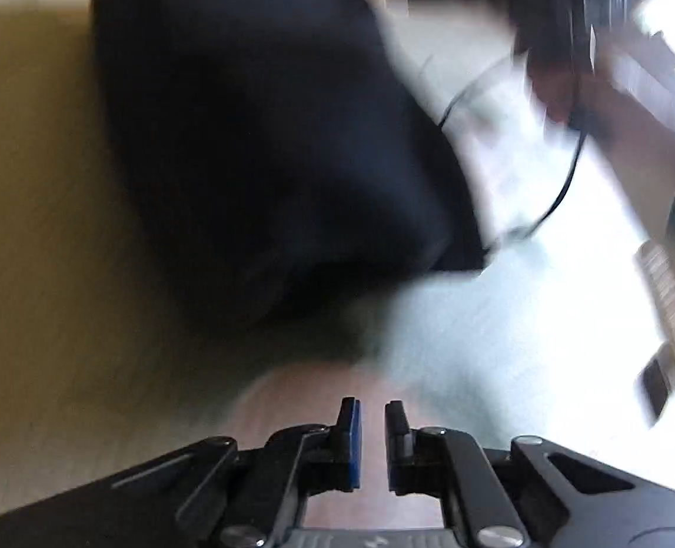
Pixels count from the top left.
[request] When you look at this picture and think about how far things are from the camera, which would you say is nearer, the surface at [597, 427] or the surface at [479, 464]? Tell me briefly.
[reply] Looks like the surface at [479, 464].
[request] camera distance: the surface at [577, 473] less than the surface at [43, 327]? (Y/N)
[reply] Y
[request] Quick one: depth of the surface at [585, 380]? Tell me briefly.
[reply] Approximately 0.38 metres.
